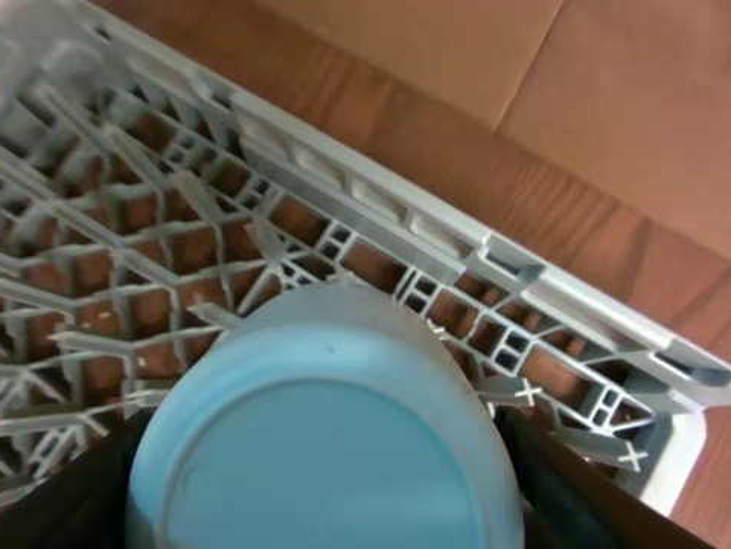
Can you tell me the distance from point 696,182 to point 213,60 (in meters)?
0.356

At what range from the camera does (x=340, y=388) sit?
0.230ft

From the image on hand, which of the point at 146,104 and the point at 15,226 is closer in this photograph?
the point at 15,226

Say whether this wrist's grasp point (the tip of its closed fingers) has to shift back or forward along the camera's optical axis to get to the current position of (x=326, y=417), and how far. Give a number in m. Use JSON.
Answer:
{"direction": "back", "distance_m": 0.025}

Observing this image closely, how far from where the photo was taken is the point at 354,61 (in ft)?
1.274

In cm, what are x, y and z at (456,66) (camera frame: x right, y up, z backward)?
(6.6, 15.4, -37.2)

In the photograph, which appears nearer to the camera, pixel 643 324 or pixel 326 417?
pixel 326 417

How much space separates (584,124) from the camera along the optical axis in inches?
13.89

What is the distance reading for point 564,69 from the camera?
13.70 inches

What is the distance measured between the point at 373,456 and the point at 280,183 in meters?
0.289

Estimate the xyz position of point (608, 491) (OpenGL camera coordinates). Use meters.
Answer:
(0.032, -0.029, -0.069)

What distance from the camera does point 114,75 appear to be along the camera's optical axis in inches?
13.40

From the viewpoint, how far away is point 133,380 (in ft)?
1.026

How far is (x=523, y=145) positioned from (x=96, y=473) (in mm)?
356

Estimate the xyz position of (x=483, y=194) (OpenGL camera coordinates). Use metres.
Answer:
(0.084, 0.058, -0.367)

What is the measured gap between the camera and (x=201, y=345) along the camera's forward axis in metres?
0.320

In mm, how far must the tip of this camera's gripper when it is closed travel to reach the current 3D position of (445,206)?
184

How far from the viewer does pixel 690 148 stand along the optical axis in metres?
0.327

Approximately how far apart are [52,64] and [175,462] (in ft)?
1.154

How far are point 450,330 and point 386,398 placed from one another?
0.890 feet

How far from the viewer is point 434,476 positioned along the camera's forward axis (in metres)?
0.070

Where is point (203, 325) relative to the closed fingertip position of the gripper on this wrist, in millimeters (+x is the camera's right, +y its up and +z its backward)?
(-98, 0, -226)

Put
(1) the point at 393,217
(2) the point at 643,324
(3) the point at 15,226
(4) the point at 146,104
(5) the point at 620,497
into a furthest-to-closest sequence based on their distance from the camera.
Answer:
(4) the point at 146,104 > (3) the point at 15,226 > (1) the point at 393,217 > (2) the point at 643,324 > (5) the point at 620,497

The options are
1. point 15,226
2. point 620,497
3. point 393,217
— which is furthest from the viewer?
point 15,226

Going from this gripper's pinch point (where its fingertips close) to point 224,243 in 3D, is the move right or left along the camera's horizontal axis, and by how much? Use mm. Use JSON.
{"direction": "left", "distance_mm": 89}

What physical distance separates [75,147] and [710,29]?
40.3cm

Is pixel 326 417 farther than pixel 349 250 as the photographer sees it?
No
